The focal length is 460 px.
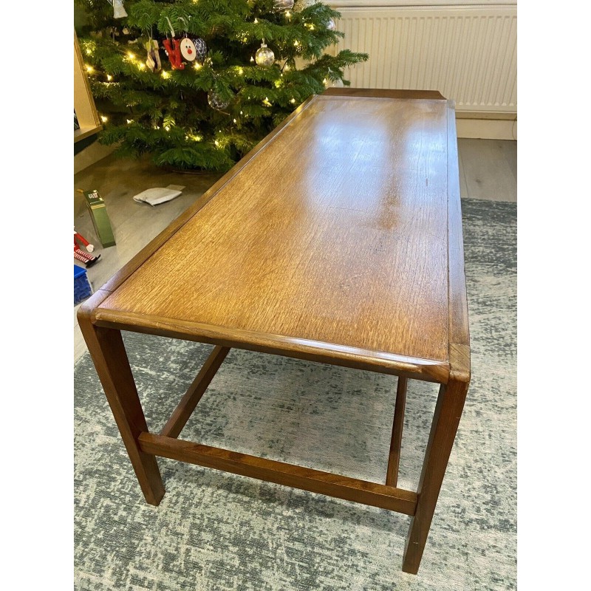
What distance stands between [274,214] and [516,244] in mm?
1308

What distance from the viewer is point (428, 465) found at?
0.71 meters

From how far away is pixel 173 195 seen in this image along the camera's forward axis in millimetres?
2369

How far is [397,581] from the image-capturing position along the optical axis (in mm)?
874

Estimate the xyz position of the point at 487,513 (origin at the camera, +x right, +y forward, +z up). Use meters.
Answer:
(0.40, 0.97, -0.46)

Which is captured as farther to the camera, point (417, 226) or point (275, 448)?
point (275, 448)

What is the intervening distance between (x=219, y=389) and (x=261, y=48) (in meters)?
1.60

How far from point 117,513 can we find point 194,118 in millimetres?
1926

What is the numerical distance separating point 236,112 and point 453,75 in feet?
4.82

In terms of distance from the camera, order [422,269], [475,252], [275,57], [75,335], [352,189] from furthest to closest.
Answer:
1. [275,57]
2. [475,252]
3. [75,335]
4. [352,189]
5. [422,269]

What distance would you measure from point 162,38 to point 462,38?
1732 millimetres

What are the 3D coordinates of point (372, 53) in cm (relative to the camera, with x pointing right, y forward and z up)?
(48, 288, 151)

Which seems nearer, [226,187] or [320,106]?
[226,187]

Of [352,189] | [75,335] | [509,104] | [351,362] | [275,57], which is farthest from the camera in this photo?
[509,104]

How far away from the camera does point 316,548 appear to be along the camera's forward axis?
921 mm

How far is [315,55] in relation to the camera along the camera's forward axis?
2236mm

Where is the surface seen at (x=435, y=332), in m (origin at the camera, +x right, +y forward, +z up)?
(0.20, 0.66, -0.05)

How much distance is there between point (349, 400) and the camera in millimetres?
1229

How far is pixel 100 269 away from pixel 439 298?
1483mm

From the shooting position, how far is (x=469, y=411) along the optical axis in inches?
47.0

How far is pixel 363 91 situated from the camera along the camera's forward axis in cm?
191

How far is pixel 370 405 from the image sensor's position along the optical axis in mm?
1213
